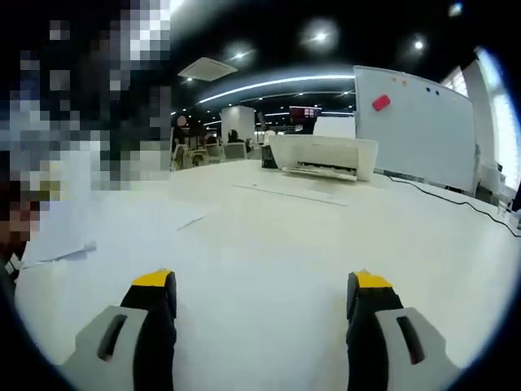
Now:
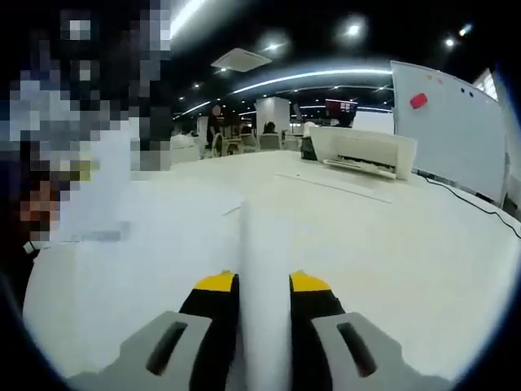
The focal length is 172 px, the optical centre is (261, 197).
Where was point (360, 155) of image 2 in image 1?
[320, 161]
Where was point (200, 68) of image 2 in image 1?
[167, 78]
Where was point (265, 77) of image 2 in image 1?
[231, 86]
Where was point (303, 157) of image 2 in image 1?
[263, 166]
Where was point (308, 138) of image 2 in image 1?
[268, 146]
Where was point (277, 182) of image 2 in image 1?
[233, 194]
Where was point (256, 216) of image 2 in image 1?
[209, 229]
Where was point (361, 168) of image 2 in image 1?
[322, 173]
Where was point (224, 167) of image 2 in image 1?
[185, 180]
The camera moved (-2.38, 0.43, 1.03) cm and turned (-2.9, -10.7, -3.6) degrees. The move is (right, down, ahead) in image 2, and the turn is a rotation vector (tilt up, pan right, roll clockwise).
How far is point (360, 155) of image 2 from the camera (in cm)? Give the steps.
In image 1: (320, 161)
Lens distortion: too large to triangulate
Depth by eye ≈ 55.9 cm
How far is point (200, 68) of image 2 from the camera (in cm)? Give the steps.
In image 1: (167, 78)
Lens distortion: too large to triangulate
Depth by eye ≈ 287.4 cm
